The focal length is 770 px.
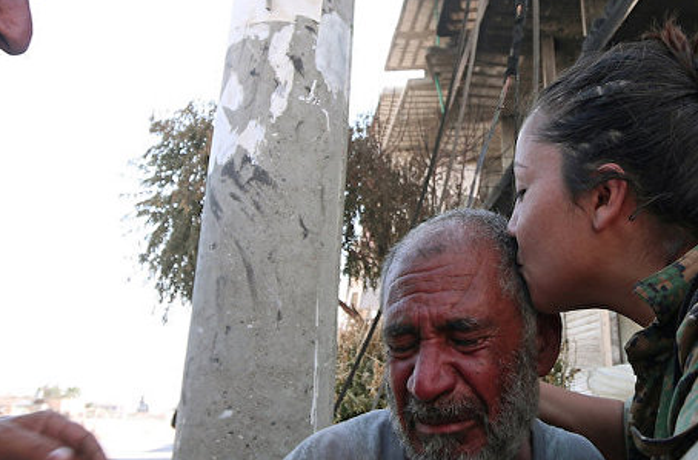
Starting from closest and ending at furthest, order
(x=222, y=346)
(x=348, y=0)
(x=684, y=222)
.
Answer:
(x=684, y=222) < (x=222, y=346) < (x=348, y=0)

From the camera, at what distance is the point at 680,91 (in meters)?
1.60

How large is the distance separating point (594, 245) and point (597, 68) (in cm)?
42

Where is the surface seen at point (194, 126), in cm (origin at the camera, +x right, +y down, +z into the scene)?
(-222, -151, 1143)

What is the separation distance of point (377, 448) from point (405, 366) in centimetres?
20

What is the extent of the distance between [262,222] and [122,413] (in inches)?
2063

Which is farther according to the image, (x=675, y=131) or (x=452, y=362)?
(x=452, y=362)

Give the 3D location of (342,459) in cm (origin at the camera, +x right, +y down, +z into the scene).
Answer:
(-1, 54, 182)

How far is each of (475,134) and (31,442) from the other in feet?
32.3

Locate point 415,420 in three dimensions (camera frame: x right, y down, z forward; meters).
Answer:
(0.16, 0.45, 1.80)

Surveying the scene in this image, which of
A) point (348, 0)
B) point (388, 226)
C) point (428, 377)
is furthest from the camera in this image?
point (388, 226)

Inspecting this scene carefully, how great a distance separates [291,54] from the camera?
2479mm

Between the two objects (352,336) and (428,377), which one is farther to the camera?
(352,336)

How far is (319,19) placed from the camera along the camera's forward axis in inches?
100

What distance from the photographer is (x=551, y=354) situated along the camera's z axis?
2.05m

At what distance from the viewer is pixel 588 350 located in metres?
9.79

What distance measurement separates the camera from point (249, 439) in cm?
218

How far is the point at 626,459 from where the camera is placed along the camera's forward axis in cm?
199

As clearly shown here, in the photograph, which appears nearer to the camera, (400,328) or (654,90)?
(654,90)

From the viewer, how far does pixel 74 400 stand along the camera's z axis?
37855 mm

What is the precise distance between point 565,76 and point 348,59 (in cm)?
101

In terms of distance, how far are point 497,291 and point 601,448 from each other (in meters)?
0.57

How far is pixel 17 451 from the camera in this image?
149 cm
